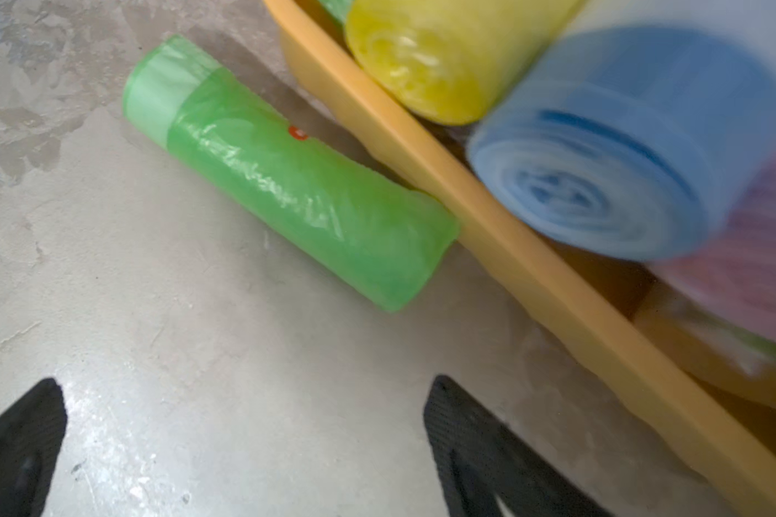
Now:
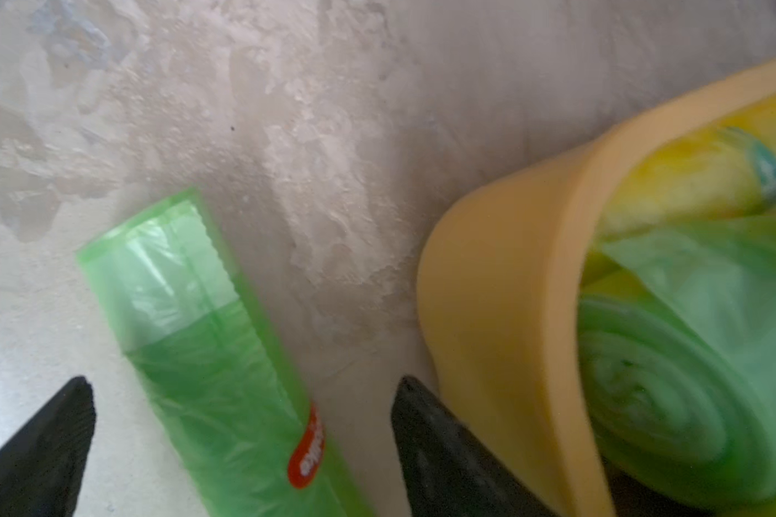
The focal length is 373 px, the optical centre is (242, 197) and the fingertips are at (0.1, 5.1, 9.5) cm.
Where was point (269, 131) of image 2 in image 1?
[162, 37]
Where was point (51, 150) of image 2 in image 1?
[44, 116]
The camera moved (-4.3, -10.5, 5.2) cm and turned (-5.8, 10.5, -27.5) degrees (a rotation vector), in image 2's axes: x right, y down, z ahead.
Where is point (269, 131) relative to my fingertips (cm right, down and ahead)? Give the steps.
Match in image 1: (162, 37)
Lens distortion: small
With the camera's turn undone = (162, 37) rotated by (5.8, -10.5, 27.5) degrees = (186, -54)
Disparity in y = -54 − 131 = -185 px
Pixels from centre = -54 − 197 = -251 px
Depth = (focal length × move down − pixels from centre × move ahead) ÷ disparity = (373 × (-10.5) − (-251) × 5.2) ÷ (-185) = (-3916.5 − (-1305.2)) ÷ (-185) = -2611.3 ÷ (-185) = 14.1 cm
Right of the camera ≈ 1.0 cm
Down from the camera ≈ -2.3 cm
Offset = (right, down, depth) − fingertips = (1.0, -2.3, 14.1) − (0.1, 5.1, 9.5) = (0.9, -7.4, 4.6) cm
Between the fingers? no
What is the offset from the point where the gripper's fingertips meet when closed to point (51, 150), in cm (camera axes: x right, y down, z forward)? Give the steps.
Match in image 1: (44, 116)
Lens distortion: small
With the camera's turn undone = (44, 116) rotated by (5.8, -10.5, 27.5) degrees = (20, -50)
Disparity in y = -50 − 150 = -200 px
Pixels from centre = -50 − 197 = -247 px
Depth = (focal length × move down − pixels from centre × move ahead) ÷ disparity = (373 × (-10.5) − (-247) × 5.2) ÷ (-200) = (-3916.5 − (-1284.4)) ÷ (-200) = -2632.1 ÷ (-200) = 13.2 cm
Right of the camera = (x − centre x) × depth ÷ focal length = (51 − 242) × 13.2 ÷ 373 = -6.8 cm
Down from the camera = (y − centre y) × depth ÷ focal length = (150 − 197) × 13.2 ÷ 373 = -1.7 cm
Offset = (right, down, depth) − fingertips = (-6.8, -1.7, 13.2) − (0.1, 5.1, 9.5) = (-6.9, -6.8, 3.7) cm
Between the fingers? no
